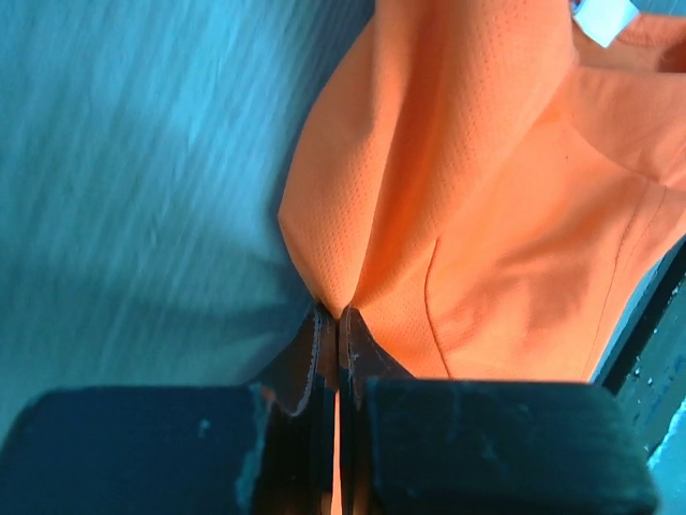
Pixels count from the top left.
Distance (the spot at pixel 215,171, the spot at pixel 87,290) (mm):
47
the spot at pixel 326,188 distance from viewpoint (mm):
122
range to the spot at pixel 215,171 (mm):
119
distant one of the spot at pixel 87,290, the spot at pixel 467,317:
spot at pixel 467,317
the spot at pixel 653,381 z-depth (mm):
322
